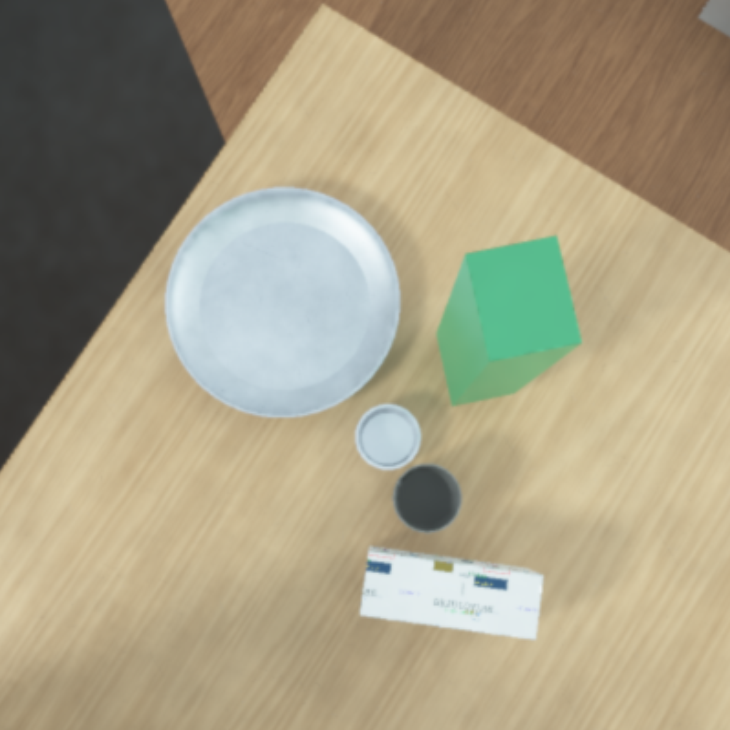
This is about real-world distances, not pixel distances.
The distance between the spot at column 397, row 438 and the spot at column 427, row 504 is 6.1 cm.
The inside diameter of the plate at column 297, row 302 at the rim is 19.5 cm.
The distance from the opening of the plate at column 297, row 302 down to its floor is 1.7 cm.
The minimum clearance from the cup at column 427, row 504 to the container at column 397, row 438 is 0.6 cm.
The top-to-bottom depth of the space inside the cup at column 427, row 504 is 4.4 cm.
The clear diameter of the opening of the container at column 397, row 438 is 5.0 cm.
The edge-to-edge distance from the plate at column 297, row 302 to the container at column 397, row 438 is 2.0 cm.
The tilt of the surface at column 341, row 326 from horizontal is 0 degrees.
